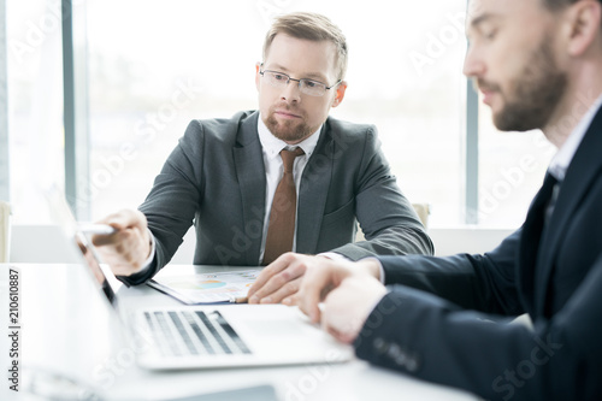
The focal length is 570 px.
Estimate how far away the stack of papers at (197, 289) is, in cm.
148.1
